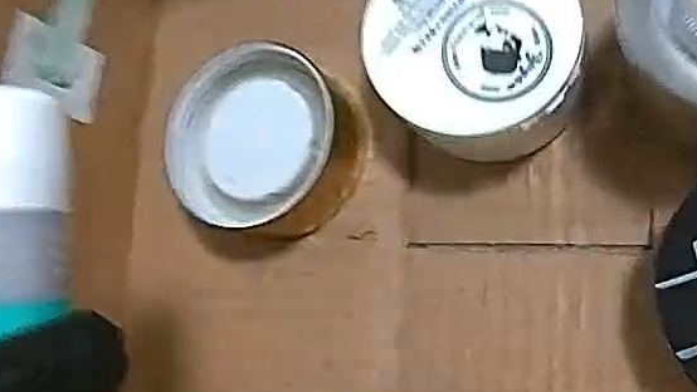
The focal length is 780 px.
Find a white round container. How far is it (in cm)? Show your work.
Pixel: (471, 28)
Edges: (361, 44), (583, 44)
Size in the image = 583 - 361 = 222 px
Real size ≈ 6.5 cm
Depth = focal length · real size / size in the image = 780 · 6.5 / 222 = 22.8 cm
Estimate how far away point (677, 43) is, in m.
0.182
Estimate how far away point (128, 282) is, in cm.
28.6
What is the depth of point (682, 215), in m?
0.205
